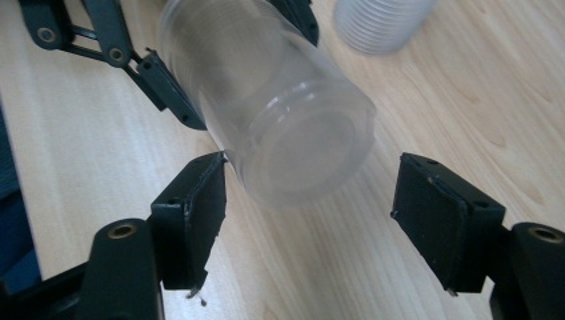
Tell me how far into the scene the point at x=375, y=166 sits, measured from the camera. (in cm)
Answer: Depth: 22.2 centimetres.
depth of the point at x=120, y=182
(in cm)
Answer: Estimated at 20.7 centimetres.
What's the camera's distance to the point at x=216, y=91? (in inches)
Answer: About 4.0 inches.
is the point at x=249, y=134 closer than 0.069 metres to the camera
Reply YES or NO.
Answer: NO
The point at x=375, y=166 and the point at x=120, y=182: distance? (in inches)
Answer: That's roughly 7.4 inches.
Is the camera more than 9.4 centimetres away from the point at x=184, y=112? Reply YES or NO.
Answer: YES
